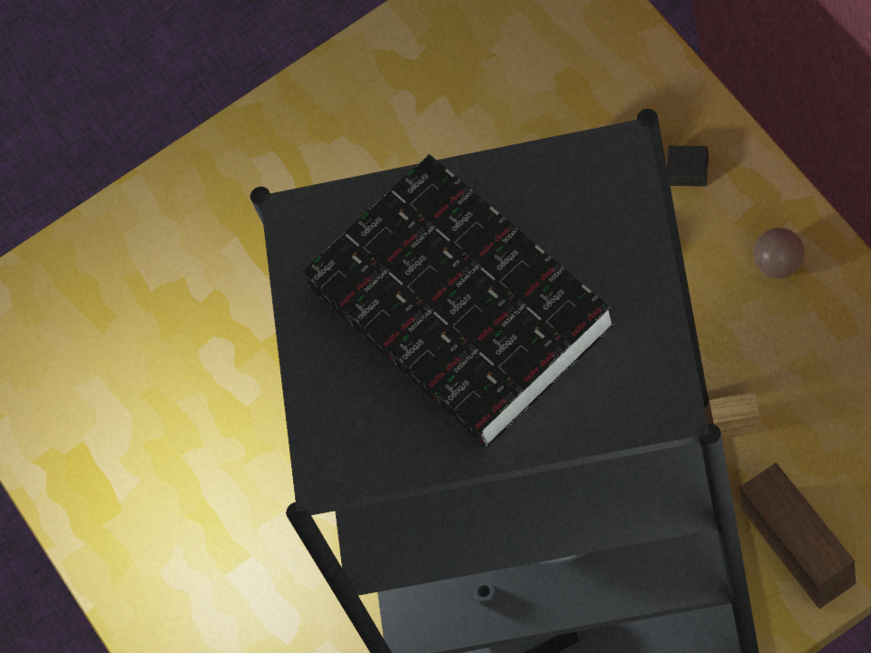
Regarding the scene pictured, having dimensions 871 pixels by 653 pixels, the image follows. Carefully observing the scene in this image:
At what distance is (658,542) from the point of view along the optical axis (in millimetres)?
2490

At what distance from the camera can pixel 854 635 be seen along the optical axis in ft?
10.940

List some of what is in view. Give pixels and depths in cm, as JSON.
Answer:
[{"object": "ball", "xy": [778, 253], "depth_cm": 278.3}]

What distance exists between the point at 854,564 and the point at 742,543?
0.140 m

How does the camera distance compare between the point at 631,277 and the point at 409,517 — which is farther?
the point at 409,517

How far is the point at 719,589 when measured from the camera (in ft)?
8.067

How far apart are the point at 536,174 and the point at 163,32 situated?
71.12 inches

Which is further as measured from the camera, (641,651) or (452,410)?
(641,651)

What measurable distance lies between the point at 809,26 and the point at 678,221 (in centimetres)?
41.0

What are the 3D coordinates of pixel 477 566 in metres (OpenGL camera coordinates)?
(0.038, -0.216, -2.293)

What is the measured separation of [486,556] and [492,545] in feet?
0.037

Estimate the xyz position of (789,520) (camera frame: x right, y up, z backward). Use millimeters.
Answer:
(366, -200, -2628)

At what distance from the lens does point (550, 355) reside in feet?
6.909

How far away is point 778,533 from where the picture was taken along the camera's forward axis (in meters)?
2.624

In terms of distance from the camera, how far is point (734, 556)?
7.633 feet

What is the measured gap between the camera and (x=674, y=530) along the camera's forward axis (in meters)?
2.276

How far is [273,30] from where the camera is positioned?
12.770ft

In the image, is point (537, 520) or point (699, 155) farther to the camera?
point (699, 155)
